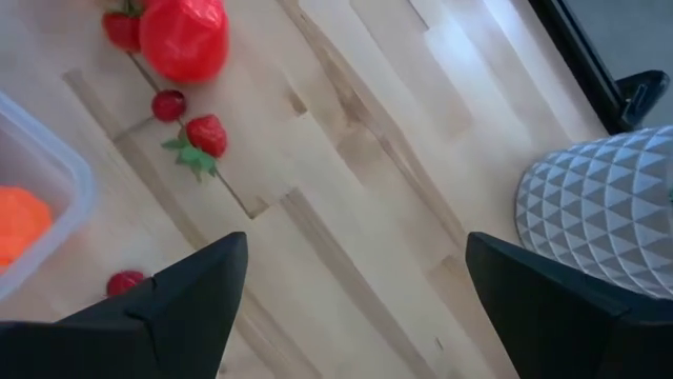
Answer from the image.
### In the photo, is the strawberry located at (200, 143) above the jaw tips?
yes

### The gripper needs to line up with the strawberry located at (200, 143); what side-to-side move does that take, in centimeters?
10.0 centimeters left

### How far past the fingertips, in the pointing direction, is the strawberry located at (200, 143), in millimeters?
about 126 millimeters

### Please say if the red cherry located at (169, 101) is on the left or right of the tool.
left

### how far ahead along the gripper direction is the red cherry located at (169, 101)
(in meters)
about 0.142 meters

